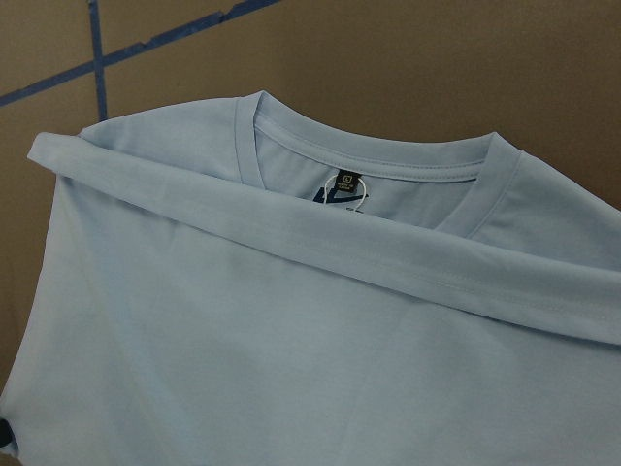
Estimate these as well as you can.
Depth reading at the point at 488,30? Measure in meters. Roughly is fine. Number only.
0.27
Depth reading at the point at 552,145? Measure in meters. Roughly is fine. Number only.
0.26
Depth reading at the point at 265,99? Measure in meters. Roughly is fine. Number only.
0.32
Depth reading at the point at 5,299? Measure in meters. Roughly is fine. Number only.
0.41
